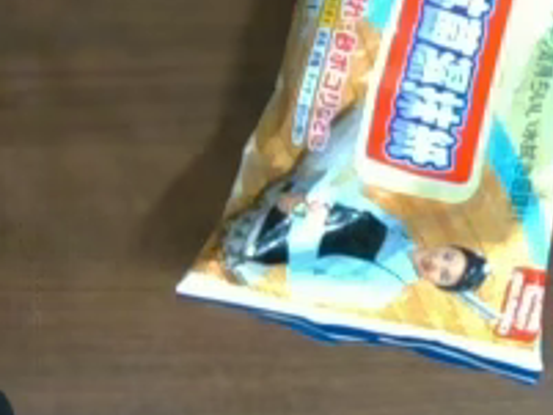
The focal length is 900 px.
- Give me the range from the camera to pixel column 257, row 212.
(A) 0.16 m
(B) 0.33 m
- (B) 0.33 m
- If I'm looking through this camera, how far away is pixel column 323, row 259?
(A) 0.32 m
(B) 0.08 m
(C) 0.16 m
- (A) 0.32 m
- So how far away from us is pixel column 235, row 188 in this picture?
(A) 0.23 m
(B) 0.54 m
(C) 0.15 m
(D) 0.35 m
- (D) 0.35 m
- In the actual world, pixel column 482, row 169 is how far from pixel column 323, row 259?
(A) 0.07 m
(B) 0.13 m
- (A) 0.07 m
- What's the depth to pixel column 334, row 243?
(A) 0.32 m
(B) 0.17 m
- (A) 0.32 m
